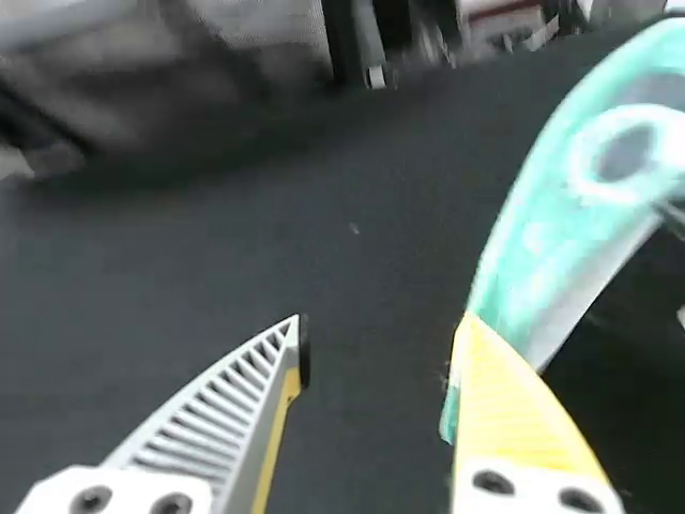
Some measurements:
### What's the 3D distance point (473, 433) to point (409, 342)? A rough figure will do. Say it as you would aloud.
two hundred sixty-three millimetres

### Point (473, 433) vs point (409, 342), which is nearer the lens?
point (473, 433)

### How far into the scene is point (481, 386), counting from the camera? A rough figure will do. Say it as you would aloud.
one hundred eight millimetres

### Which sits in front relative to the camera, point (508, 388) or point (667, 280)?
point (508, 388)

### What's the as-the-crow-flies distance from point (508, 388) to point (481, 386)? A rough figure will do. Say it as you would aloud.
six millimetres

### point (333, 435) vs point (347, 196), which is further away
point (347, 196)

